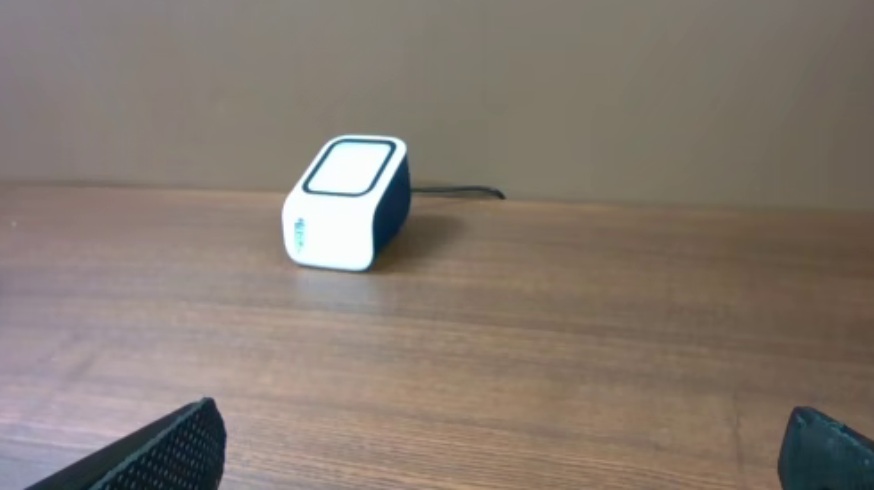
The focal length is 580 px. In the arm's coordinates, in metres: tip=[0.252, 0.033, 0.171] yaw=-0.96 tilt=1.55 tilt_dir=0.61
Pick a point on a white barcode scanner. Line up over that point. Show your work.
White barcode scanner: pixel (348, 202)
Spot straight below the gripper: below the image
Error right in the image ≈ -0.140 m
Error up in the image ≈ 0.385 m
Image right, in the arm's axes = (cos(yaw), sin(yaw)) = (cos(-0.96), sin(-0.96)) = (0.574, -0.819)
Image up, in the arm's axes = (-sin(yaw), cos(yaw)) = (0.819, 0.574)
Move = error right · image right + error up · image up = -0.140 · (0.574, -0.819) + 0.385 · (0.819, 0.574) = (0.235, 0.336) m
Target = tip + move = (0.252, 0.033) + (0.235, 0.336) = (0.487, 0.369) m
Distance to move = √(0.235² + 0.336²) = 0.410 m
Lined up before the move (within 0.02 m)? 0.410 ≥ 0.02, so no
